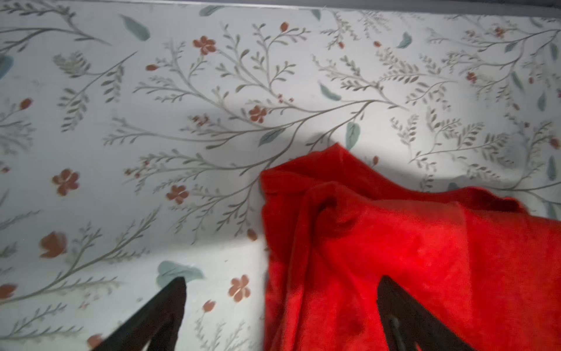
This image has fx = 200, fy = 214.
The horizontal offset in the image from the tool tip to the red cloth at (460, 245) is 12.4 cm to the right.
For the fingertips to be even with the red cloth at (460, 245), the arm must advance 3.7 cm.
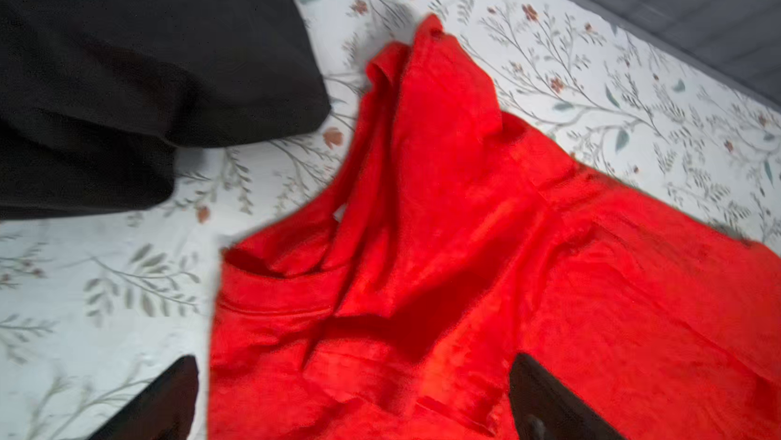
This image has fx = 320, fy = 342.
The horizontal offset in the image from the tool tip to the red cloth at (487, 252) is 10.5 cm to the right.
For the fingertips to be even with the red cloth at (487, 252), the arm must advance 13.2 cm.
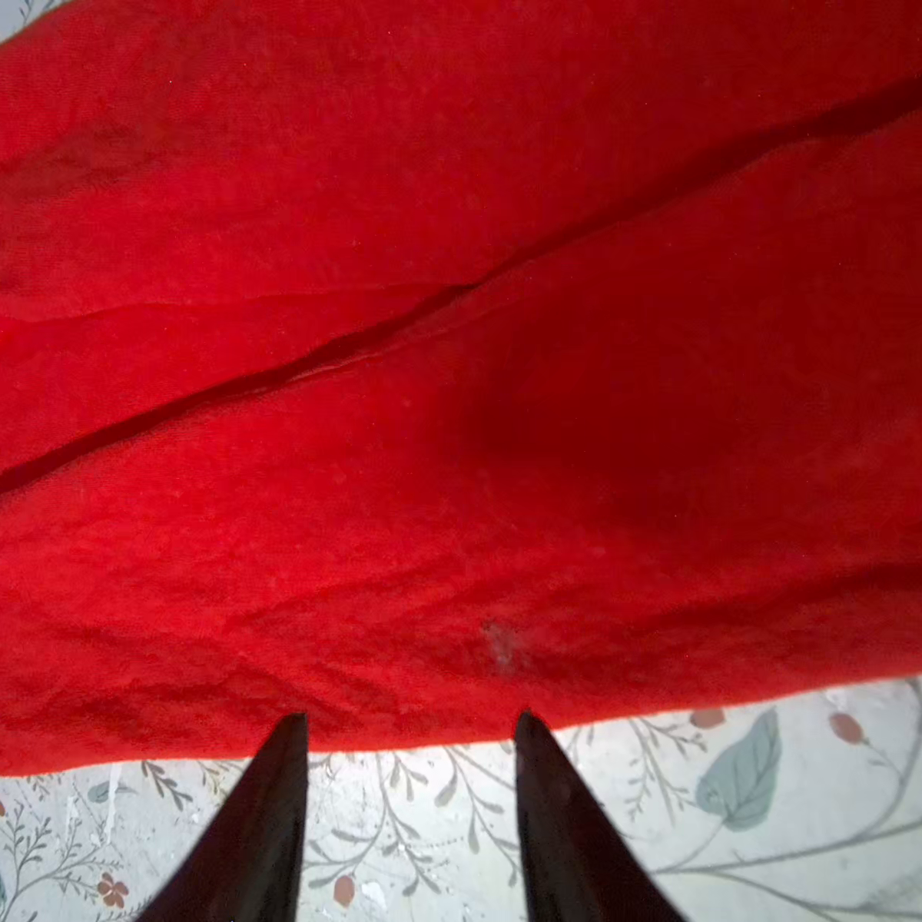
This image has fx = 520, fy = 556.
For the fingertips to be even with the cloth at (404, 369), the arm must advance 7.6 cm.
